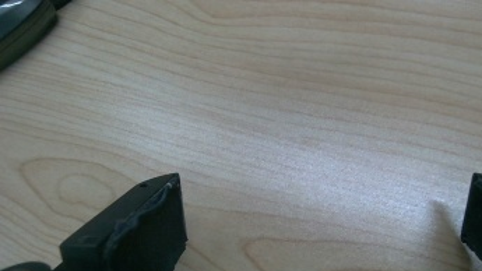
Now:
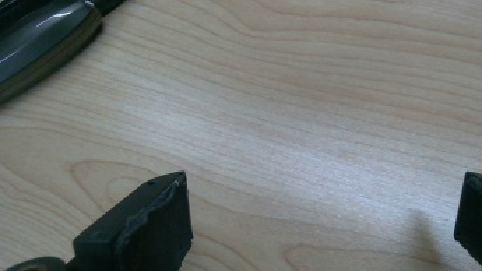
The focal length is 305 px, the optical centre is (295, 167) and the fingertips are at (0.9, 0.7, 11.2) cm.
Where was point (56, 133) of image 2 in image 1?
[5, 131]
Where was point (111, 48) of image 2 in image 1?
[66, 41]
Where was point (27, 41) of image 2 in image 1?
out of view
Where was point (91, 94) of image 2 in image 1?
[43, 89]
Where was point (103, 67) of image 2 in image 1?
[58, 61]
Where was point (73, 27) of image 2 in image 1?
[22, 18]
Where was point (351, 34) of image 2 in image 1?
[317, 18]
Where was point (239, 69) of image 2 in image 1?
[199, 57]
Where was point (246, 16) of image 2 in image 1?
[207, 3]
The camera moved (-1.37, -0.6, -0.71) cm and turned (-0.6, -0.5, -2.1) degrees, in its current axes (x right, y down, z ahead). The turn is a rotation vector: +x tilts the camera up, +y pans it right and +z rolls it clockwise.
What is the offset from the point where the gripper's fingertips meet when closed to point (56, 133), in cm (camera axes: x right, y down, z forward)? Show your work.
In image 1: (5, 131)
Lens distortion: small
Corrected for the turn = (5, 131) rotated by (0.6, 0.5, 2.1) degrees = (11, 118)
Shift in x = 11 - 56 = -45 px
Pixels from centre = 11 - 295 = -284 px
Depth = (focal length * move right - pixels from centre * move ahead) / shift = (305 * (-1.37) - (-284) * (-0.71)) / (-45) = (-417.85 - 201.64) / (-45) = -619.49 / (-45) = 13.8 cm
Right of the camera ≈ -11.0 cm
Down from the camera ≈ -1.6 cm
From the fingertips = (right, down, depth) - fingertips = (-11.0, -1.6, 13.8) - (0.9, 0.7, 11.2) = (-11.9, -2.3, 2.6) cm
If I closed now, would that point be between the fingertips? no
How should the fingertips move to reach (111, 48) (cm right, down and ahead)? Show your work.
In image 1: (66, 41)
Lens distortion: small
Corrected for the turn = (66, 41) rotated by (0.6, 0.5, 2.1) degrees = (74, 30)
Shift in x = 74 - 111 = -37 px
Pixels from centre = 74 - 295 = -221 px
Depth = (focal length * move right - pixels from centre * move ahead) / shift = (305 * (-1.37) - (-221) * (-0.71)) / (-37) = (-417.85 - 156.91) / (-37) = -574.76 / (-37) = 15.5 cm
Right of the camera ≈ -9.5 cm
Down from the camera ≈ -6.1 cm
From the fingertips = (right, down, depth) - fingertips = (-9.5, -6.1, 15.5) - (0.9, 0.7, 11.2) = (-10.4, -6.8, 4.3) cm
If I closed now, would that point be between the fingertips? no
